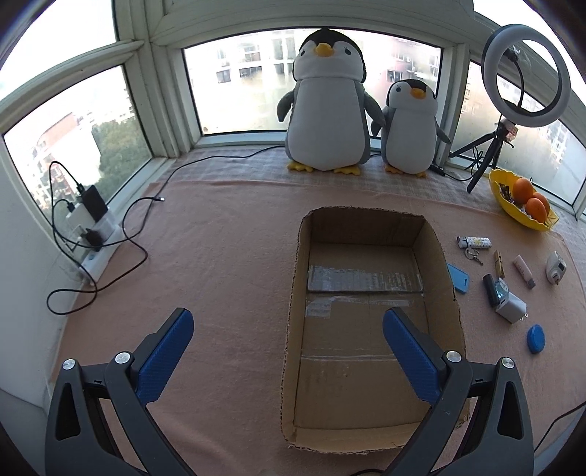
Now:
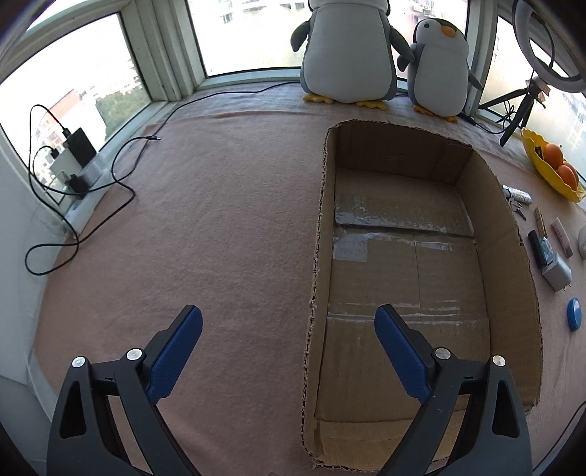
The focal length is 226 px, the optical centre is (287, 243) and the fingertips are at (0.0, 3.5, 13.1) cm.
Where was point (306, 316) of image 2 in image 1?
[286, 357]
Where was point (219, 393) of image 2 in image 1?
[226, 410]
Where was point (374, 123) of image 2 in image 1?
[340, 208]
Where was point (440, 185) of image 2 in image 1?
[399, 249]
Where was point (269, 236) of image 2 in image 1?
[259, 300]
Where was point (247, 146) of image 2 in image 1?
[240, 219]
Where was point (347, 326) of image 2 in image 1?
[314, 364]
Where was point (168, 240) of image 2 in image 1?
[181, 299]
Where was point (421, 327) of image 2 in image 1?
[370, 364]
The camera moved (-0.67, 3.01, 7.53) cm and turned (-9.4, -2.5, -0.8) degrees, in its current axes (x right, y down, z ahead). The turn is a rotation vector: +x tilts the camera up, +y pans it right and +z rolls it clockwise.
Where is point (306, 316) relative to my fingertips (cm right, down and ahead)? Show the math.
In image 1: (286, 357)
Lens distortion: small
Without the rotation = (286, 357) rotated by (9.4, 2.5, 0.8) degrees = (294, 314)
Parallax in x = 294 - 306 = -12 px
Pixels from centre = 294 - 287 = 7 px
Depth = (focal length * move right - pixels from centre * move ahead) / parallax = (226 * (-0.67) - 7 * 7.53) / (-12) = (-151.42 - 52.71) / (-12) = -204.13 / (-12) = 17.0 cm
Right of the camera ~ 1.5 cm
Down from the camera ~ 5.7 cm
Offset = (right, down, depth) - fingertips = (1.5, 5.7, 17.0) - (0.0, 3.5, 13.1) = (1.5, 2.2, 3.9) cm
Between the fingers? no
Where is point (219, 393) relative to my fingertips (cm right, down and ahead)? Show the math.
In image 1: (226, 410)
Lens distortion: too large to triangulate
Depth ~ 13.7 cm
Right of the camera ~ -5.1 cm
Down from the camera ~ 11.3 cm
Offset = (right, down, depth) - fingertips = (-5.1, 11.3, 13.7) - (0.0, 3.5, 13.1) = (-5.1, 7.8, 0.6) cm
Between the fingers? no
